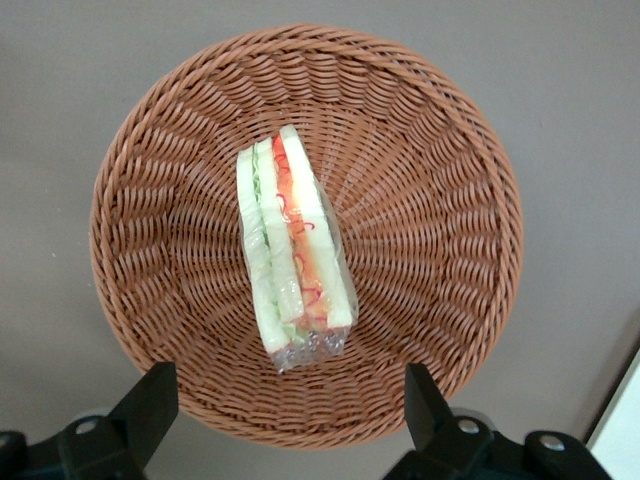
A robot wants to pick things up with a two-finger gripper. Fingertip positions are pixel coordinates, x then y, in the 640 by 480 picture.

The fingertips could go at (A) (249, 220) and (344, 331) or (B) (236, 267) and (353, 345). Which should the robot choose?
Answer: B

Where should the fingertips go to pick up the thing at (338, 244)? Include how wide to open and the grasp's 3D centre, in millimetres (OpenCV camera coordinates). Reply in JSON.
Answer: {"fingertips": [[232, 304], [367, 249]], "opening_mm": 82, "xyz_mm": [-13, 18, 216]}

